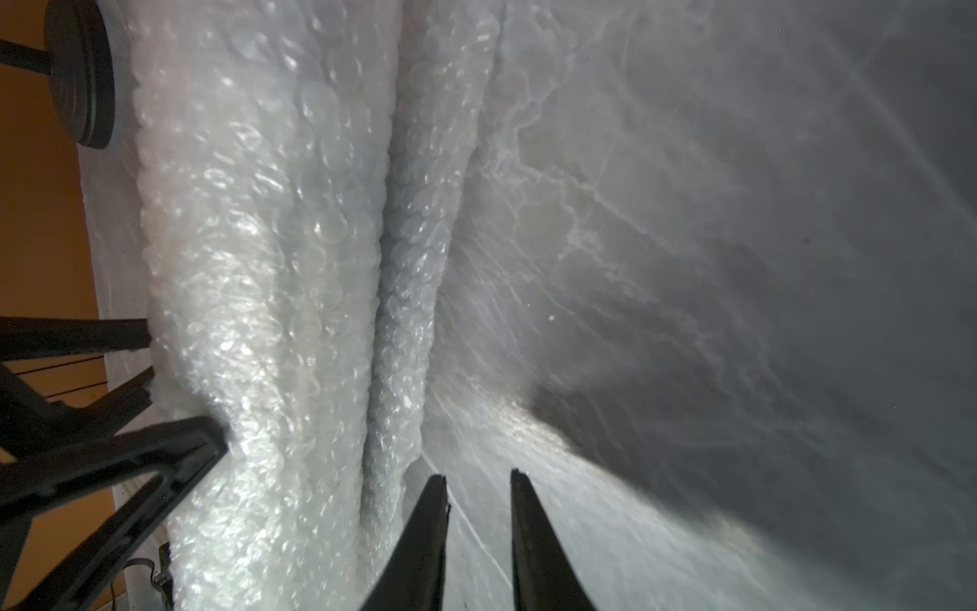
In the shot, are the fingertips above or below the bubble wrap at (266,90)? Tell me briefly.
In the shot, the fingertips are below the bubble wrap at (266,90).

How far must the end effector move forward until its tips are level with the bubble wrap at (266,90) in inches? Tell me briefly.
Roughly 0.8 inches ahead of the tips.

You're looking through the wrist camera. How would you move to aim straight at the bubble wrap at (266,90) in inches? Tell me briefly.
Shift 1.8 inches to the left and 3.6 inches up.

